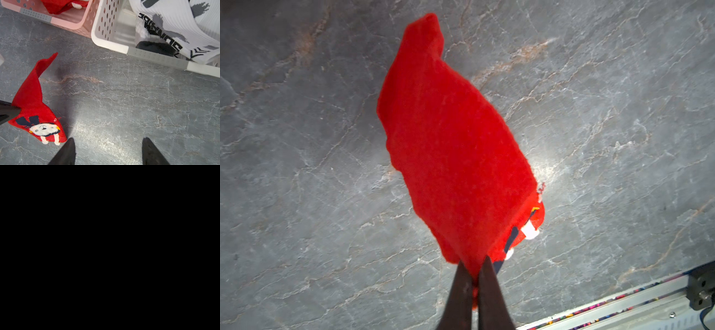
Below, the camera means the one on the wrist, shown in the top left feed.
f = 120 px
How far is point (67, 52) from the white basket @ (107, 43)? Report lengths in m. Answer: 0.152
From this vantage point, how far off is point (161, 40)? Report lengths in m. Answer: 0.209
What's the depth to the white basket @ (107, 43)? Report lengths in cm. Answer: 18.4
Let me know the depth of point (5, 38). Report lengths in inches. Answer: 13.8
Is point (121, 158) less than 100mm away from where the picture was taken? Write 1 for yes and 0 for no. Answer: 0
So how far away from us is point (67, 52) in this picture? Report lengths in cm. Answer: 29.6
